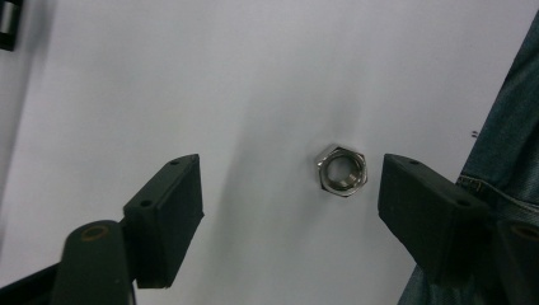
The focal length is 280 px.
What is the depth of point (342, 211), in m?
0.14
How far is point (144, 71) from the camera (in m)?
0.13
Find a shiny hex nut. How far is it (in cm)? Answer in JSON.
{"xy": [343, 187], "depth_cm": 12.4}
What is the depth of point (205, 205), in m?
0.14
